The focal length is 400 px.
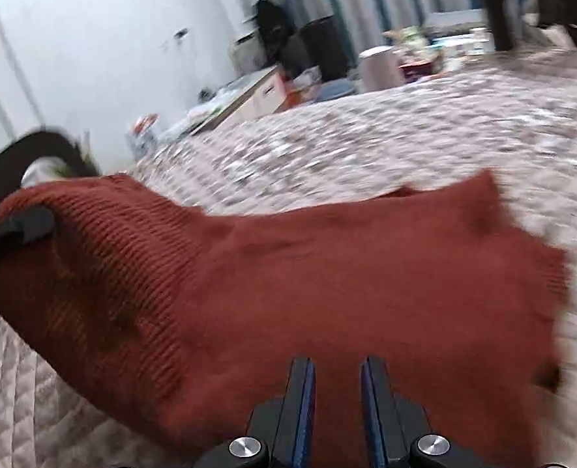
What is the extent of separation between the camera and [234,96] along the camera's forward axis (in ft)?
7.73

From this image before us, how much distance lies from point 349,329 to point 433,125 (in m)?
0.29

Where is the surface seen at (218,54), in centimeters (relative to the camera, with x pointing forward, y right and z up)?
(280.9, -55.8, 136.6)

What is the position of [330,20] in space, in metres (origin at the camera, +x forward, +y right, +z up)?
(3.408, 0.339, 2.033)

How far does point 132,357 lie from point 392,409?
0.413ft

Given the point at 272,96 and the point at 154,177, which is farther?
the point at 272,96

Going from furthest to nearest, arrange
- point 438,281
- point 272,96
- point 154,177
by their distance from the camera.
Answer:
point 272,96 → point 154,177 → point 438,281

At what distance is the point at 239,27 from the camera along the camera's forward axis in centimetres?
310.5

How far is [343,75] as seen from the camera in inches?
142.11

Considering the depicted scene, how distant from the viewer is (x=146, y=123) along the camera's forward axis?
5.860 ft

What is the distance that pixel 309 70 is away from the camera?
3.34 m

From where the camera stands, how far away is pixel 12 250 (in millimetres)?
152

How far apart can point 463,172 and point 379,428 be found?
0.26 metres

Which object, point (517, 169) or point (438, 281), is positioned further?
point (517, 169)

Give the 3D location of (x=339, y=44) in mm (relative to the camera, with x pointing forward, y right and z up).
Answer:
(3481, 434, 1803)

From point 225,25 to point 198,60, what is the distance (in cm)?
60.4

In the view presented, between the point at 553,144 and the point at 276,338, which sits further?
the point at 553,144

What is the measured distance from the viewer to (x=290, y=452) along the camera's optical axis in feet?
0.24

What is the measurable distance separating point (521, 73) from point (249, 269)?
44.2 cm

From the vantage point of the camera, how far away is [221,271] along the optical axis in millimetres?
220

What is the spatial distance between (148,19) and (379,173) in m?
2.43

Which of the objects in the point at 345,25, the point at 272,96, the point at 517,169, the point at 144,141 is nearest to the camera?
the point at 517,169

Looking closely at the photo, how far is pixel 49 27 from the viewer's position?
4.909 feet
